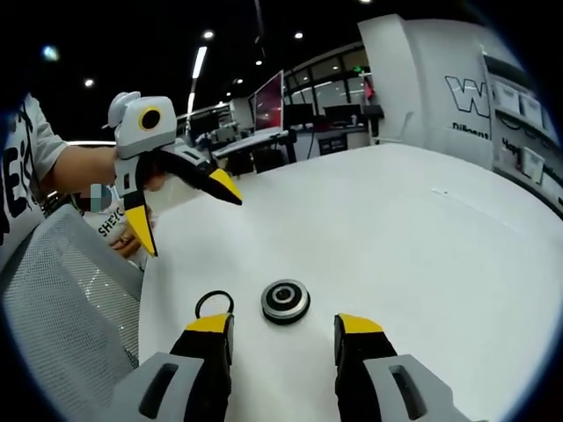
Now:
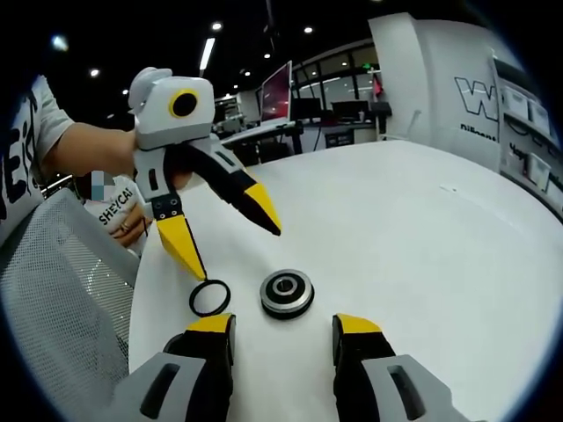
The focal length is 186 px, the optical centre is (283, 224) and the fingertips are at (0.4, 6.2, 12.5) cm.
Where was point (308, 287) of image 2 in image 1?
[304, 295]
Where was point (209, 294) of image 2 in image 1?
[214, 305]
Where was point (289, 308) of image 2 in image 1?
[288, 314]
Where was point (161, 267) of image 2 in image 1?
[164, 278]
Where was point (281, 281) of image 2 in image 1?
[280, 290]
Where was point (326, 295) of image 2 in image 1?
[322, 301]
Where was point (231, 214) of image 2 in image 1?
[229, 226]
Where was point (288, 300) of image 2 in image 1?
[286, 307]
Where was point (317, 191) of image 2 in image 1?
[311, 200]
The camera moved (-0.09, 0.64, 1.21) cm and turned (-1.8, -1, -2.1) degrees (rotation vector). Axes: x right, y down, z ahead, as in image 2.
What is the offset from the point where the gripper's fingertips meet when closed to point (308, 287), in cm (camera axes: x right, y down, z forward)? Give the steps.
Match in image 1: (304, 295)
Lens distortion: small
With the camera's turn undone = (304, 295) rotated by (1.8, 1, 2.1) degrees = (305, 289)
Disparity in x = 305 − 308 = -3 px, too small to triangulate
Depth by eye ≈ 13.8 cm
Right of the camera ≈ 1.9 cm
Down from the camera ≈ 4.9 cm
Offset = (right, down, depth) − fingertips = (1.9, 4.9, 13.8) − (0.4, 6.2, 12.5) = (1.5, -1.3, 1.3) cm
Would closing now pinch that exact spot? maybe
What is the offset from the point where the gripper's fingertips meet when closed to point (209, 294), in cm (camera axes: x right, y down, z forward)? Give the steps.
Match in image 1: (214, 305)
Lens distortion: too large to triangulate
Depth by eye ≈ 16.4 cm
Right of the camera ≈ -7.2 cm
Down from the camera ≈ 6.9 cm
Offset = (right, down, depth) − fingertips = (-7.2, 6.9, 16.4) − (0.4, 6.2, 12.5) = (-7.6, 0.7, 3.9) cm
Would closing now pinch that exact spot? no
